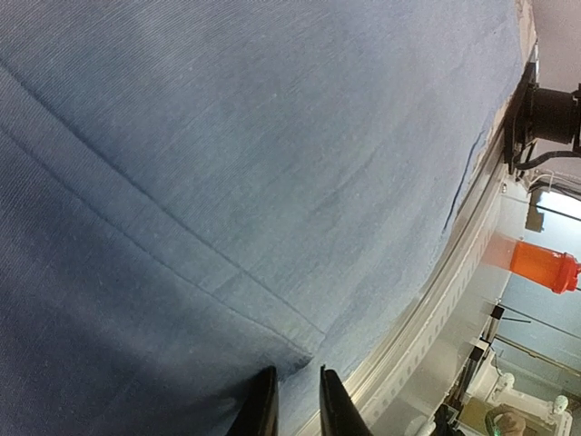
how far the spot at pixel (438,271) from the spot at pixel (236,47)
A) 17.8 cm
B) 8.1 cm
Answer: A) 17.8 cm
what depth is the spot at pixel (273,302) at
A) 8.5 cm
B) 14.2 cm
Answer: A) 8.5 cm
Report the depth difference of the spot at pixel (534,340) with respect to the spot at pixel (446,144).
A) 541.3 cm
B) 249.5 cm
Answer: B) 249.5 cm
How far do you reckon the spot at pixel (193,327) is from the spot at pixel (534,340)?
A) 399.5 cm
B) 183.9 cm
Answer: A) 399.5 cm
Is the spot at pixel (438,271) further back in the scene than the spot at pixel (244,290)?
A) No
B) Yes
Answer: B) Yes
How far back from the lens is the spot at pixel (236,47)?
A) 5.7 cm
B) 3.4 cm
C) 16.1 cm
D) 9.5 cm
Answer: A) 5.7 cm
What's the distance to the spot at pixel (193,327) from the camera position?
A) 11.7 cm
B) 6.9 cm
C) 2.4 cm
D) 4.1 cm
Answer: B) 6.9 cm
